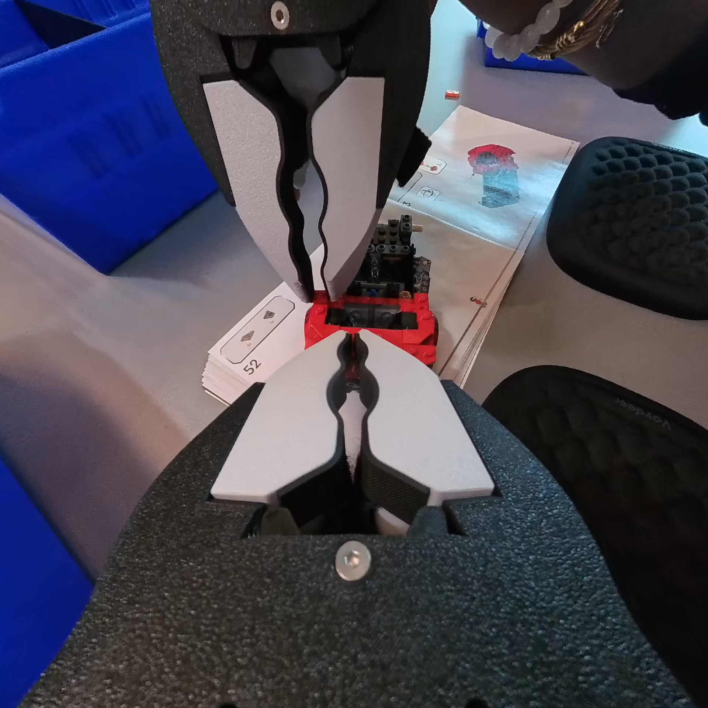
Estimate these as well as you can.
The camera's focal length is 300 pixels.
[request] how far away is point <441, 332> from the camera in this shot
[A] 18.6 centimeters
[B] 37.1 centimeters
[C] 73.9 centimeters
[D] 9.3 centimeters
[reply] A
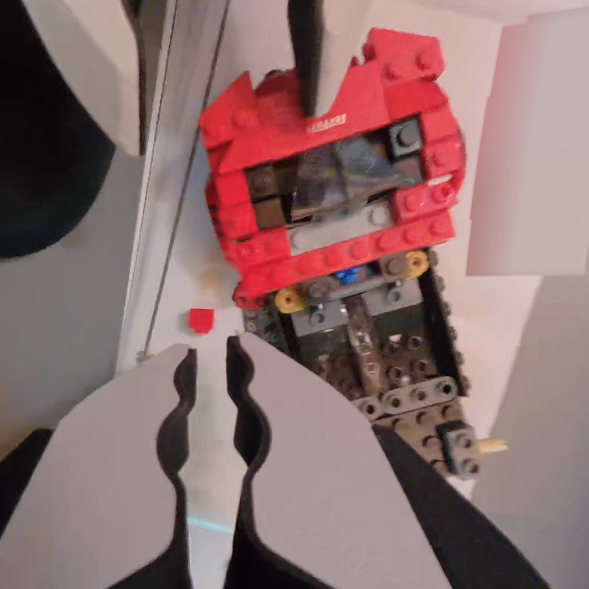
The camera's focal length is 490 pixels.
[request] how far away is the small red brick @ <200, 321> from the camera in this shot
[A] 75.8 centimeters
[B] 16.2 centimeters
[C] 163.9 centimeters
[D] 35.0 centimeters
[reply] B
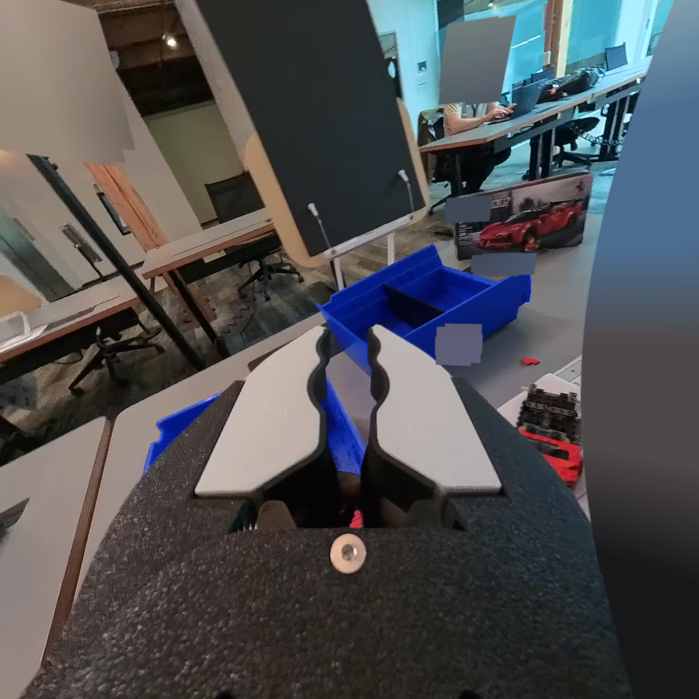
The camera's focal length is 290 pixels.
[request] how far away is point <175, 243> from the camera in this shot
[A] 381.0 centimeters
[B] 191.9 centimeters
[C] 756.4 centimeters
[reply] B
